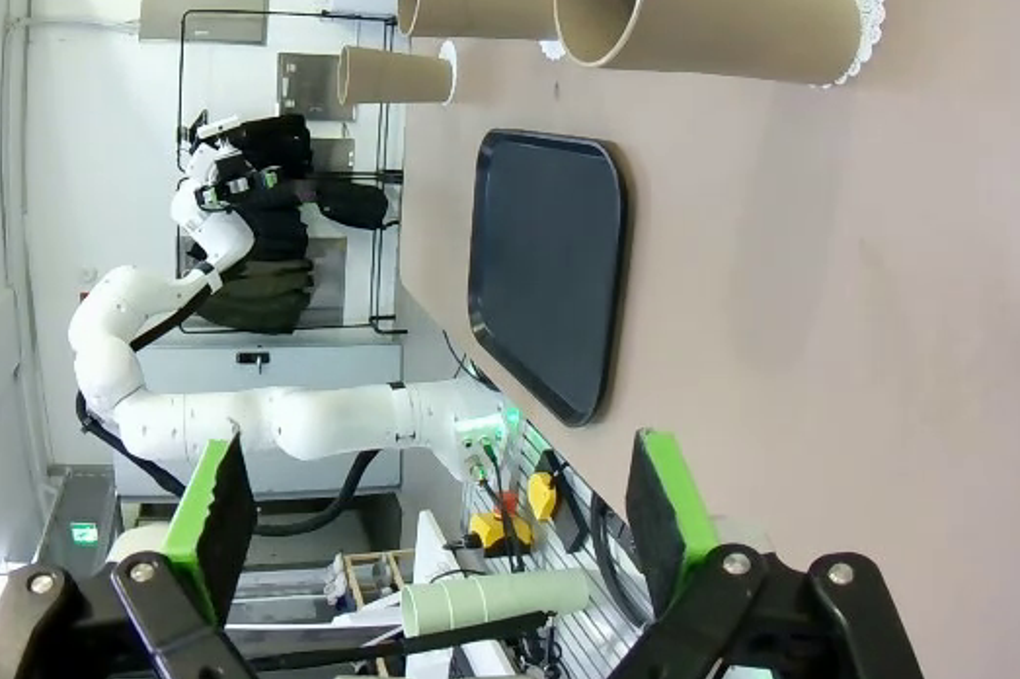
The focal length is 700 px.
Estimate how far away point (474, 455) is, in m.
1.139
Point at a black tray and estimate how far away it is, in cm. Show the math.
Position in the image: (549, 192)
Edges: (537, 396), (557, 137)
Size in pixels = sqrt((557 - 537)**2 + (396 - 137)**2) = 260 px
True size ~ 26.6 cm
Depth = focal length * true size / size in pixels = 700 * 26.6 / 260 = 71.6 cm
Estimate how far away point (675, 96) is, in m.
0.498
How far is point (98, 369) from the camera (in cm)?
110.8
